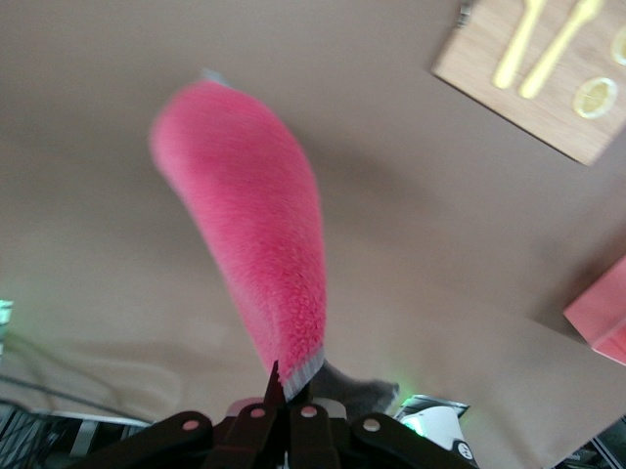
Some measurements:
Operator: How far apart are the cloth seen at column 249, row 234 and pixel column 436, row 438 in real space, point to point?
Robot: Approximately 91.1 cm
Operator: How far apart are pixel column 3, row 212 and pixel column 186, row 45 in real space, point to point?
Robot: Approximately 34.6 cm
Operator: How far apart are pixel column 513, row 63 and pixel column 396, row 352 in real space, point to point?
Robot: Approximately 58.8 cm
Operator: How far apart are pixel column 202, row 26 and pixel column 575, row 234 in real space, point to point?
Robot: Approximately 74.1 cm
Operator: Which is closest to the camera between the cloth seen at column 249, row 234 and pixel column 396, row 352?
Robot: The cloth seen at column 249, row 234
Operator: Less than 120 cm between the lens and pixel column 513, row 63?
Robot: Yes
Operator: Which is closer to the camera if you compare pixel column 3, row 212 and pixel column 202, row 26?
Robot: Pixel column 202, row 26
